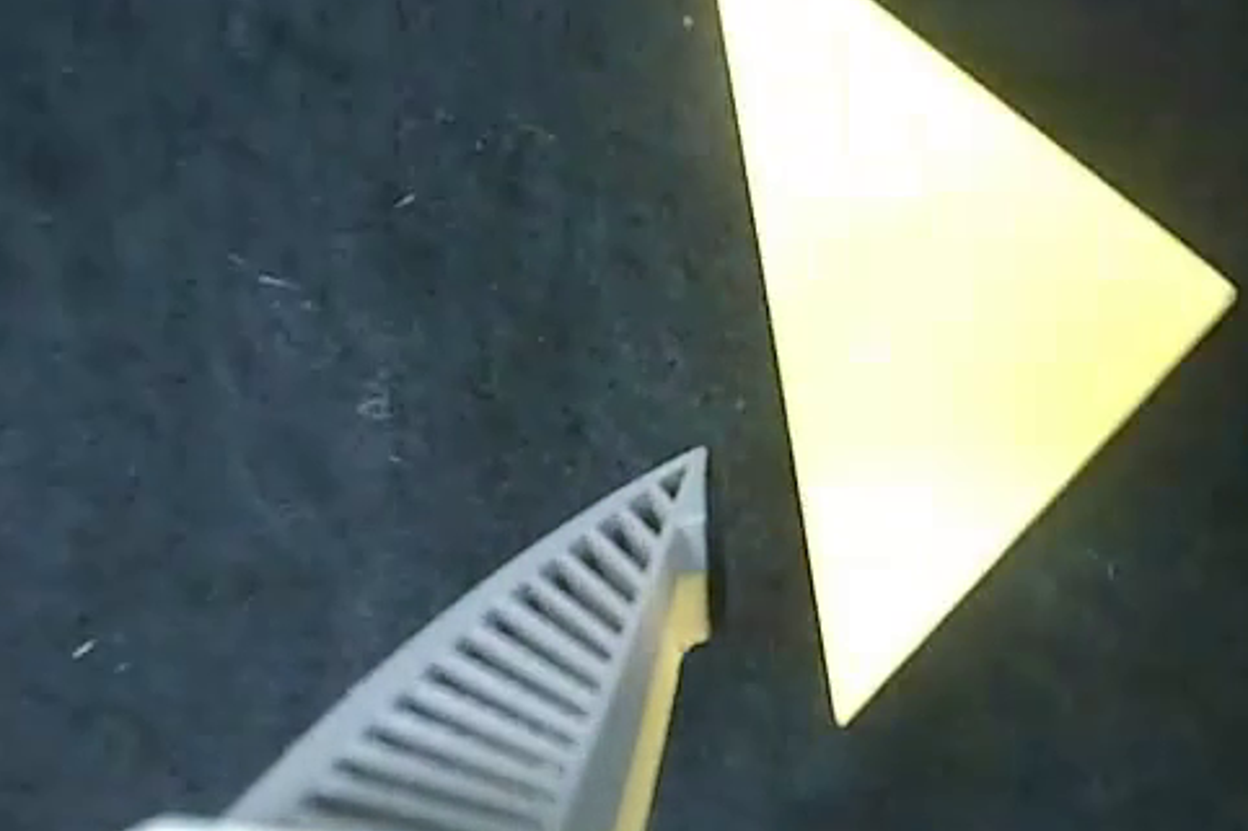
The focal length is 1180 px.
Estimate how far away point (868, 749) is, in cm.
15.0
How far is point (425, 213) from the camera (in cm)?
12.7
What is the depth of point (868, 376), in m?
0.129
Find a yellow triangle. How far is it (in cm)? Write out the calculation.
Location: (925, 350)
Endpoints: (768, 300), (1169, 234)
Size in pixels = sqrt((1169 - 768)^2 + (300 - 234)^2) = 406 px
Real size: about 4.3 cm
Distance = focal length * real size / size in pixels = 1180 * 4.3 / 406 = 12.5 cm
